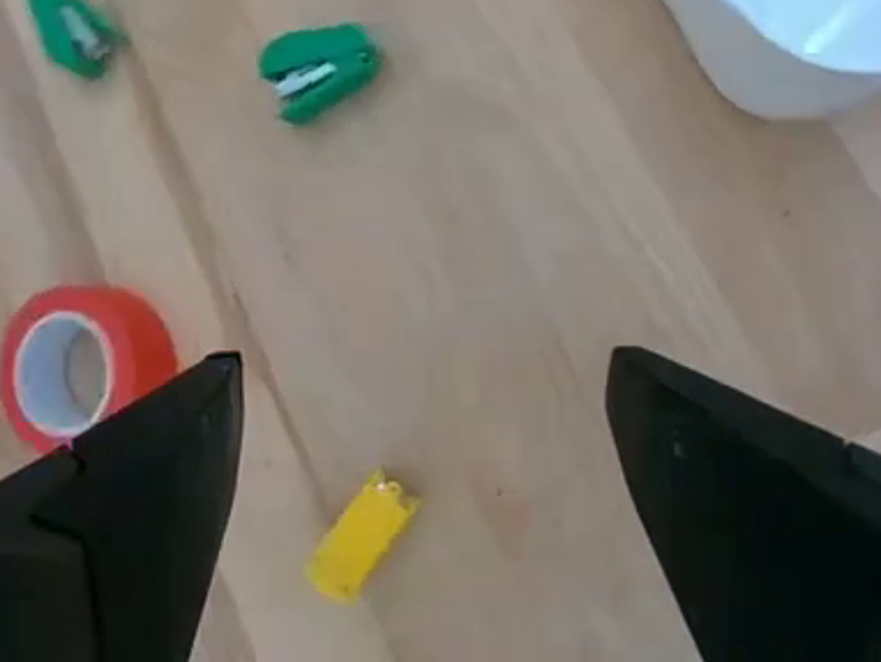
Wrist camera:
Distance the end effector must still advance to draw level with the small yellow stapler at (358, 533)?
It's 8.6 centimetres.
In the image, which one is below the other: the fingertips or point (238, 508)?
Point (238, 508) appears below the fingertips in the image.
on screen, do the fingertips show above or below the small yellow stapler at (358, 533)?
The fingertips appear above the small yellow stapler at (358, 533) in the photo.
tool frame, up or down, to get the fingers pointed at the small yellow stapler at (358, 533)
Move the gripper down.
